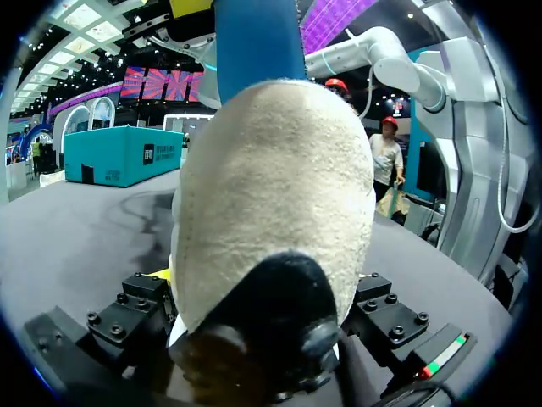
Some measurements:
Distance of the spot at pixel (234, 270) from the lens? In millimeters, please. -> About 40 millimeters.
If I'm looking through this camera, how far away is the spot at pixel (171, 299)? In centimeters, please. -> About 6.8 centimeters.
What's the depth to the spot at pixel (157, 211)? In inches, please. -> About 9.4 inches.
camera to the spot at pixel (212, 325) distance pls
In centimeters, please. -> About 3.9 centimeters.
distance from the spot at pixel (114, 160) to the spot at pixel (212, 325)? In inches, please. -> About 17.1 inches.
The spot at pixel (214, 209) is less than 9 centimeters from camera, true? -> Yep.
